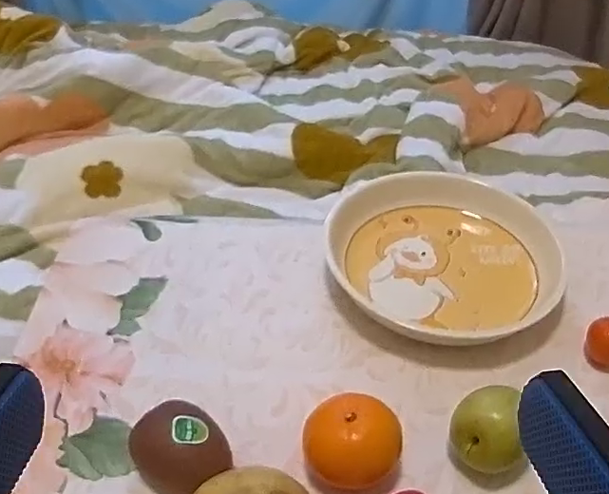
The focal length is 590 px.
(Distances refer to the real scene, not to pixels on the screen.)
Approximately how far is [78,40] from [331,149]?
56.4 cm

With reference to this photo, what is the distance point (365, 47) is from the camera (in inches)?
50.17

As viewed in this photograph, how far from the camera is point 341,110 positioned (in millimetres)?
1079

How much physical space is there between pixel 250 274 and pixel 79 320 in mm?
143

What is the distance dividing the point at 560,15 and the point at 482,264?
52.17 inches

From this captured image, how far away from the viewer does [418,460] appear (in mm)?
348

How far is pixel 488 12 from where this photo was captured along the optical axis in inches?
58.98

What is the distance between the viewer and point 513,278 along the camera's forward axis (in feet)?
1.522

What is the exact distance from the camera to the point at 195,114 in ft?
3.306

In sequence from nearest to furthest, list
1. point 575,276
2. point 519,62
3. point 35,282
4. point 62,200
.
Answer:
point 575,276, point 35,282, point 62,200, point 519,62

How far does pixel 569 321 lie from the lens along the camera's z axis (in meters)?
0.435

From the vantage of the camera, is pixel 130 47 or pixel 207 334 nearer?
pixel 207 334

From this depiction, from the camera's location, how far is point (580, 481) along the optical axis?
85 mm

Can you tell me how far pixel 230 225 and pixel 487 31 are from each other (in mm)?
1296

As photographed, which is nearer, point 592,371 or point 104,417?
point 104,417

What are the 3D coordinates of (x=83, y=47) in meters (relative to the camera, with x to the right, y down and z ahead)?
(-0.415, -0.371, 0.998)

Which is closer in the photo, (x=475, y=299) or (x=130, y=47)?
(x=475, y=299)

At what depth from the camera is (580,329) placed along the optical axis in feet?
1.405

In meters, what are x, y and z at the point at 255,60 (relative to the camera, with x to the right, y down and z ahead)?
(-0.104, -0.395, 1.196)

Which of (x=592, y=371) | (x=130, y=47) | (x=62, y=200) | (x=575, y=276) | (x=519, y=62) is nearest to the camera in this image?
(x=592, y=371)

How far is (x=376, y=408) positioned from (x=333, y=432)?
29mm

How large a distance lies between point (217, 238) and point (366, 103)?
0.667 metres

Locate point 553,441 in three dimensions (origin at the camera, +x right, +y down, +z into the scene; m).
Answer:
(0.046, 0.036, 0.097)
